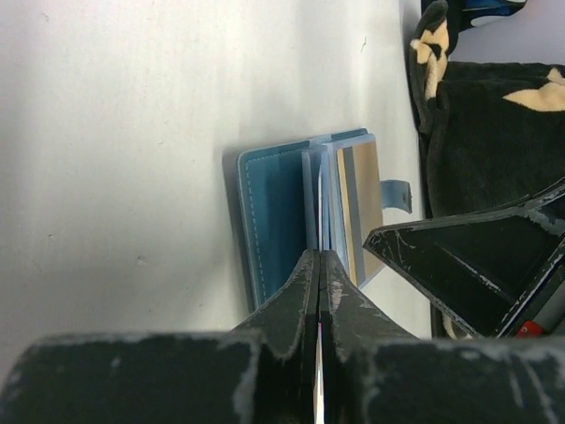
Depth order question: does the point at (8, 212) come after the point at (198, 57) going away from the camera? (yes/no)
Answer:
no
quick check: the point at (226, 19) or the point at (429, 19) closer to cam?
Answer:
point at (226, 19)
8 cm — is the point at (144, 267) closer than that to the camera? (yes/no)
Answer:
no
